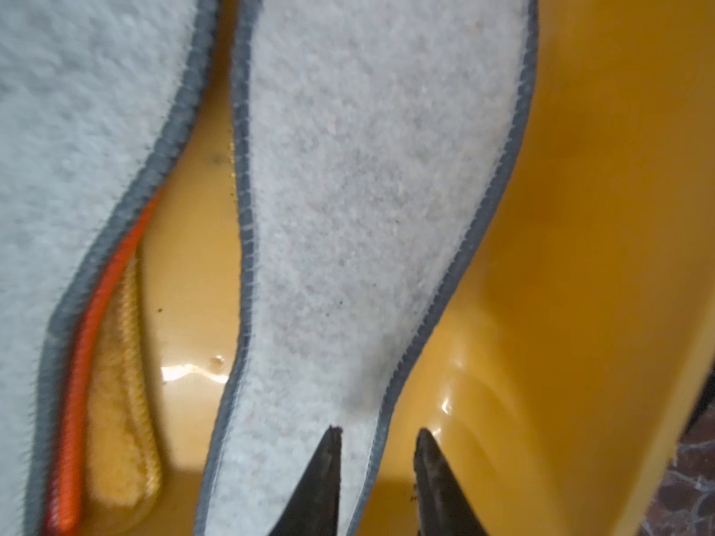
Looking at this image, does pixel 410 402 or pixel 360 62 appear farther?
pixel 410 402

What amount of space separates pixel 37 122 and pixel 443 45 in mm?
107

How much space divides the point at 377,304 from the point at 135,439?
0.361 feet

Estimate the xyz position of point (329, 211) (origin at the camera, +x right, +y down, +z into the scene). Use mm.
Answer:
(-8, -15, 88)

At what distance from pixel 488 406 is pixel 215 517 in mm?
110

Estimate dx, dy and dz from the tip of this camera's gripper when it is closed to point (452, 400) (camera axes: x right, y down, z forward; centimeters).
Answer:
(3.7, 0.5, 4.0)

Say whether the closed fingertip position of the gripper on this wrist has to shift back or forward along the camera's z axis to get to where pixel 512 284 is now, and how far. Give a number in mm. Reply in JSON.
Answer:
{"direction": "forward", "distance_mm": 20}

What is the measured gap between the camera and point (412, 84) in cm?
8.3

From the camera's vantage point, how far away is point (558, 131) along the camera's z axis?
10.2 centimetres

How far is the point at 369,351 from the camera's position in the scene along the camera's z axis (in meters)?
0.097

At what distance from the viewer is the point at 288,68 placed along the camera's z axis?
0.083m

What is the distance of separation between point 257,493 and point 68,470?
0.069 metres

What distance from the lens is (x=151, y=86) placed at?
81 mm

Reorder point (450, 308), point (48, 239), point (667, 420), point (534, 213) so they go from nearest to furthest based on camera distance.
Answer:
point (667, 420)
point (48, 239)
point (534, 213)
point (450, 308)

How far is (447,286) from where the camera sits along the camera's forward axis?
0.091 m

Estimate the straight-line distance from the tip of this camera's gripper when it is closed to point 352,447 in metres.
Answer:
0.019

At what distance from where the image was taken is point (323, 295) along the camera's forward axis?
93 mm

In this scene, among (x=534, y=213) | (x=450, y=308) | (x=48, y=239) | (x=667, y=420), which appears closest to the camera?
(x=667, y=420)

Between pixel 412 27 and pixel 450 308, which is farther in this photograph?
pixel 450 308

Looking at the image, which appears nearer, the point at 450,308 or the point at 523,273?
the point at 523,273

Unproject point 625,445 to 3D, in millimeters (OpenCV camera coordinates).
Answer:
(67, 41, 71)

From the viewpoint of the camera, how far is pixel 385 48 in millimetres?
82

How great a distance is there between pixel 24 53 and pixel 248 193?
5.9 cm

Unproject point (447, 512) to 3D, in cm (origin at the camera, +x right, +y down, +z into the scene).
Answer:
(1.9, 4.8, 6.2)

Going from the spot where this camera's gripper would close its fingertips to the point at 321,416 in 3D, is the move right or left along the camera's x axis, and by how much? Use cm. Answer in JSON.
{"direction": "left", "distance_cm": 1.8}

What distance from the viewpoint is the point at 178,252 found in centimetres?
11.5

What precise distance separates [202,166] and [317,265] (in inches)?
2.22
